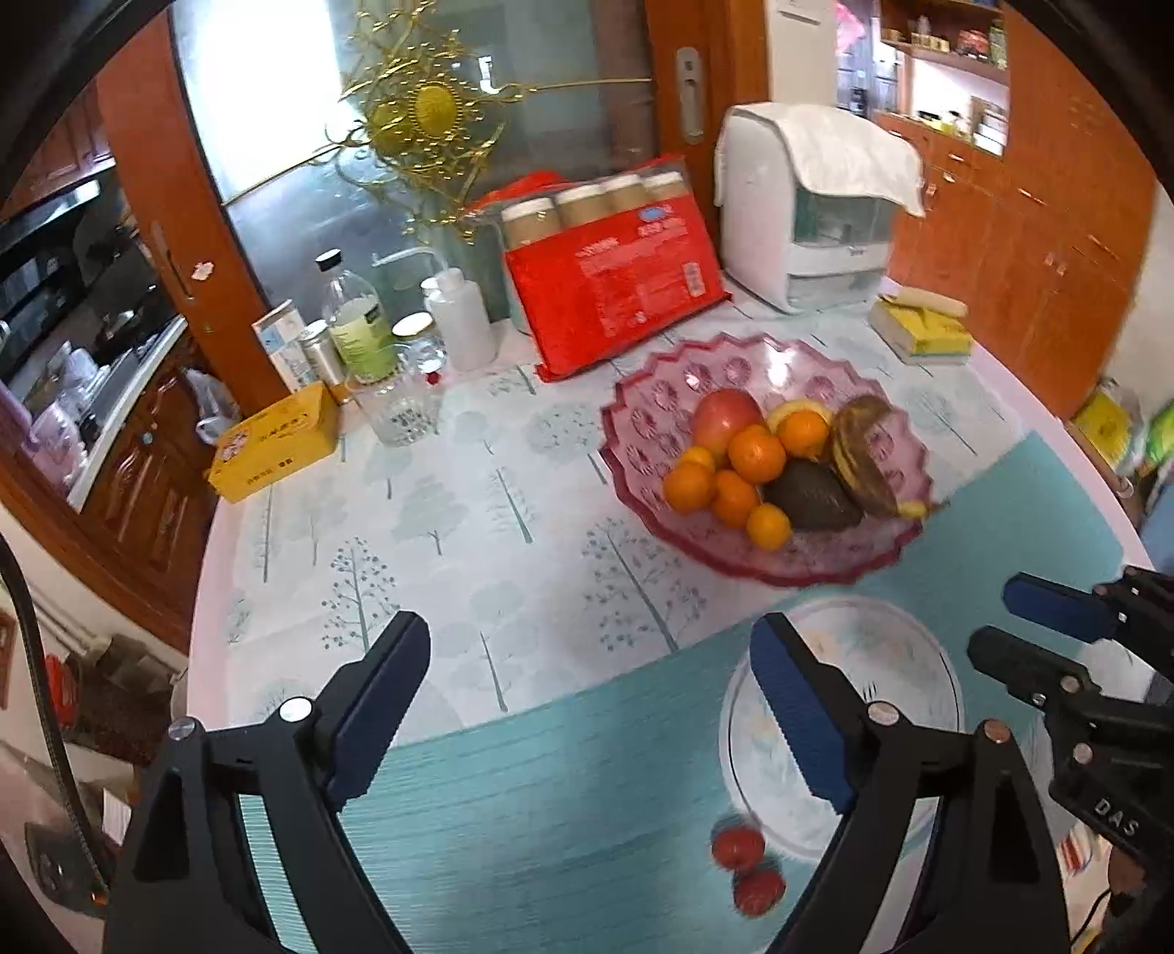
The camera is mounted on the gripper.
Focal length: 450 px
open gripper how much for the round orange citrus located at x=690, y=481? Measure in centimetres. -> The real width of the round orange citrus located at x=690, y=481 is roughly 3.9 centimetres.
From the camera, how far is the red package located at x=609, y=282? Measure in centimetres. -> The estimated depth of the red package located at x=609, y=282 from the camera is 45.3 centimetres.
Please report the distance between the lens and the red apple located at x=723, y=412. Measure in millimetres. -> The red apple located at x=723, y=412 appears at a camera distance of 352 millimetres.
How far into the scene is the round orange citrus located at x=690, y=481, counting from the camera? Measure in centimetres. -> The camera sees the round orange citrus located at x=690, y=481 at a depth of 32.0 centimetres.
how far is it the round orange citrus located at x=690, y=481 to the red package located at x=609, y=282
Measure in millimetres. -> The real-world distance between the round orange citrus located at x=690, y=481 and the red package located at x=609, y=282 is approximately 264 millimetres.
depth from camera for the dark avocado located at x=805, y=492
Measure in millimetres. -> The dark avocado located at x=805, y=492 sits 309 millimetres from the camera.
